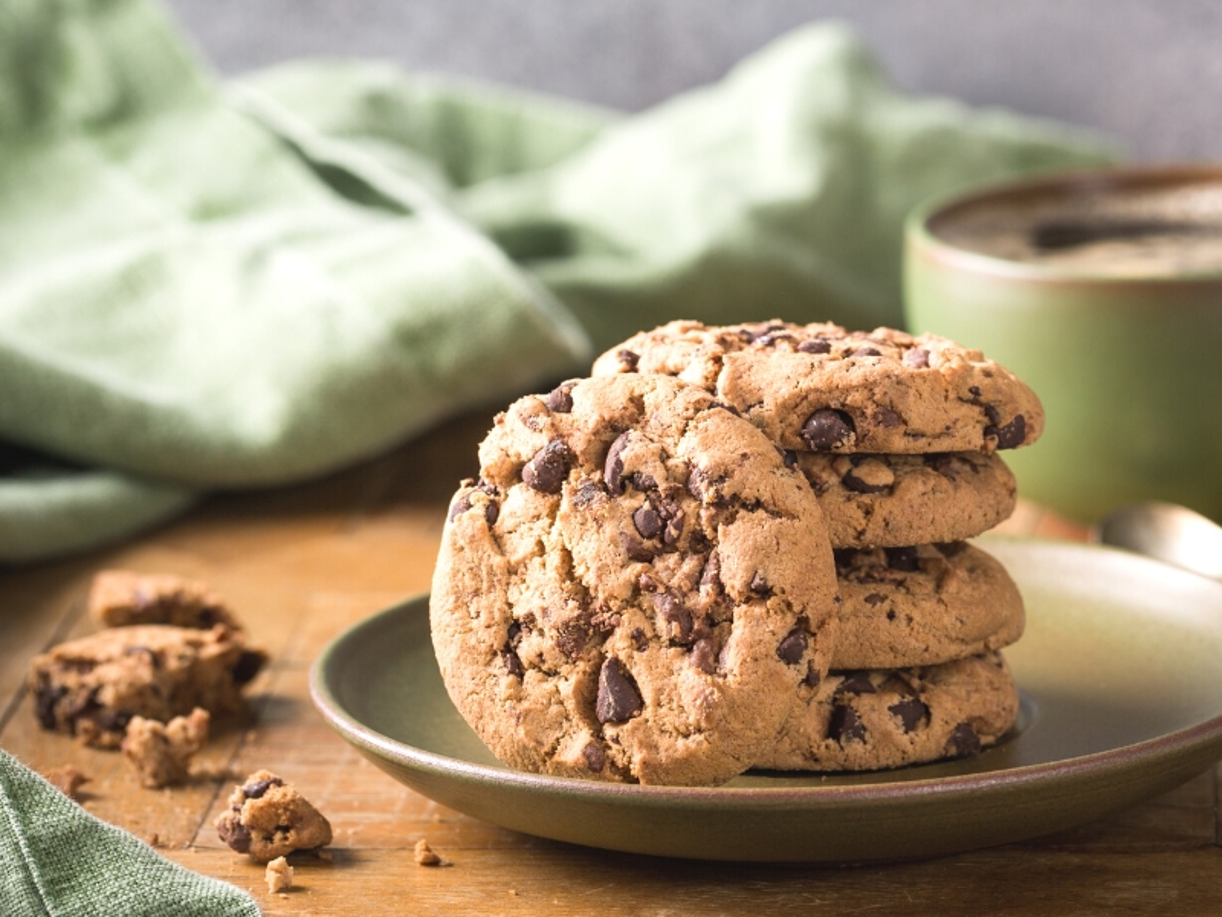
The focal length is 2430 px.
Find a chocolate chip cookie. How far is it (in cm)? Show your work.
Pixel: (842, 385)
Edges: (607, 352), (1040, 416)
Span in pixels = √((1040 − 607)² + (416 − 352)²) = 438 px
Actual span ≈ 7.1 cm
Depth = focal length × actual span ÷ span in pixels = 2430 × 7.1 ÷ 438 = 39.4 cm
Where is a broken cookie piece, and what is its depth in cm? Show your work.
Pixel: (138, 679)
Edges: (34, 697), (266, 657)
Span in pixels = √((266 − 34)² + (697 − 657)²) = 235 px
Actual span ≈ 4.5 cm
Depth = focal length × actual span ÷ span in pixels = 2430 × 4.5 ÷ 235 = 46.5 cm
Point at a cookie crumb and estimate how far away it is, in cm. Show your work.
Pixel: (271, 819)
Edges: (223, 812), (330, 830)
Span in pixels = √((330 − 223)² + (830 − 812)²) = 109 px
Actual span ≈ 1.8 cm
Depth = focal length × actual span ÷ span in pixels = 2430 × 1.8 ÷ 109 = 40.1 cm
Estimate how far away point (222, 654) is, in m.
0.469
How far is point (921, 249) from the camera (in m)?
0.564
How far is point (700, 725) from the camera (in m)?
0.372
